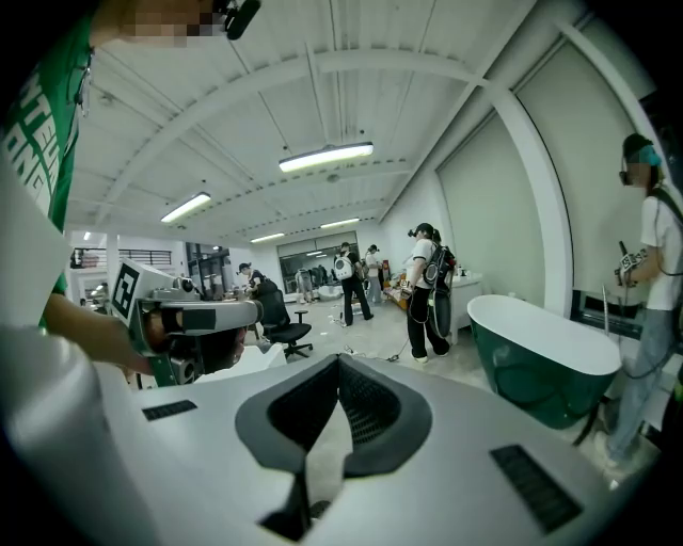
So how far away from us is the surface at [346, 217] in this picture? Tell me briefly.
Somewhere near 4.76 m.
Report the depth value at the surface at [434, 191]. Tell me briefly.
Approximately 2.27 m.
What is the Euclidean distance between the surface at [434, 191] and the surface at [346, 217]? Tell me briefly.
I get 2.87 m.
